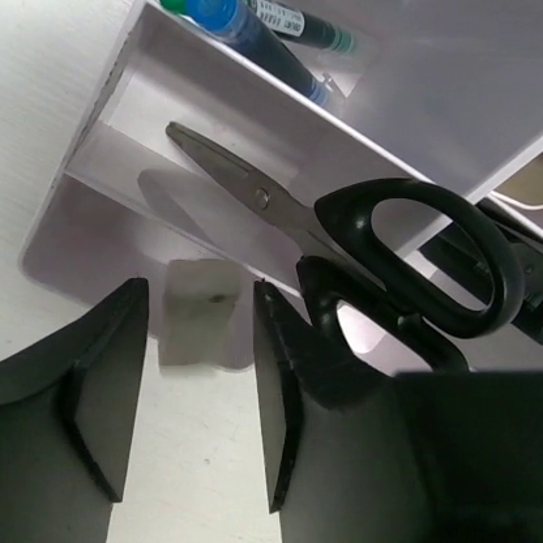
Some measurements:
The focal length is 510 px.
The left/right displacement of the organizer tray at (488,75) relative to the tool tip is 80mm to the right.
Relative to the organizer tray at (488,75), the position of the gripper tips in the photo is lower.
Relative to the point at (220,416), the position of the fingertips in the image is higher.
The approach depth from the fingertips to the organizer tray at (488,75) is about 41mm.
